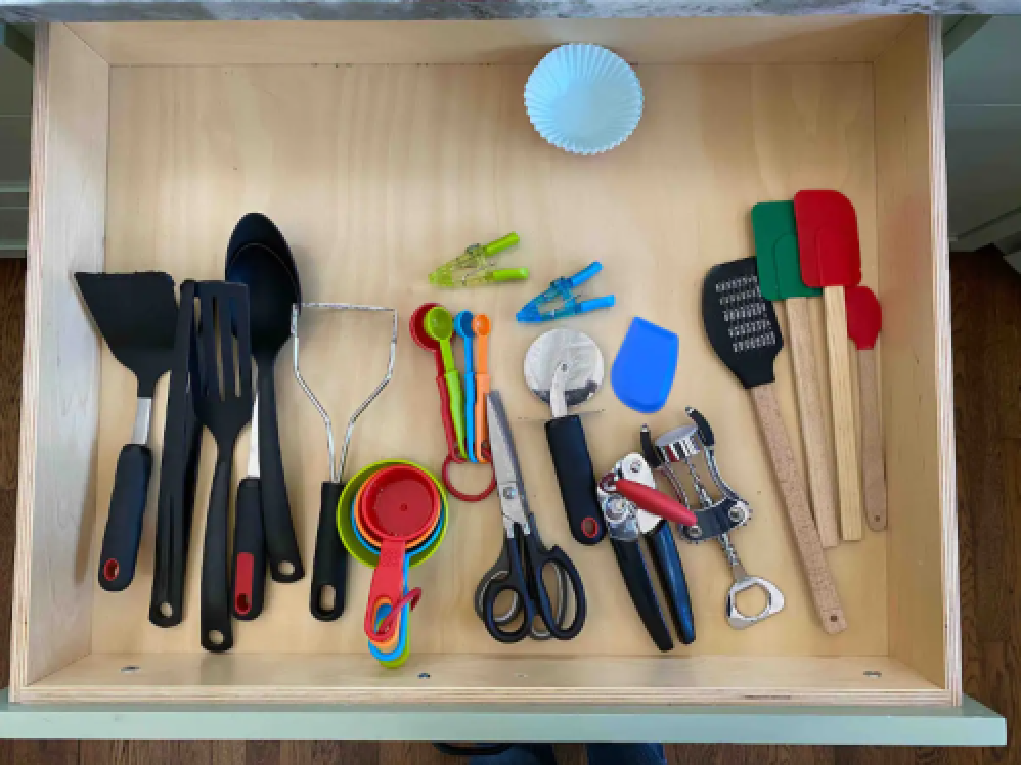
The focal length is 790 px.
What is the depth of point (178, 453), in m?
0.684
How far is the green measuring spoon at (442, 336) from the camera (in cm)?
71.5
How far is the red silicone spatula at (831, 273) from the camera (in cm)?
71.7
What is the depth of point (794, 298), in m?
0.722
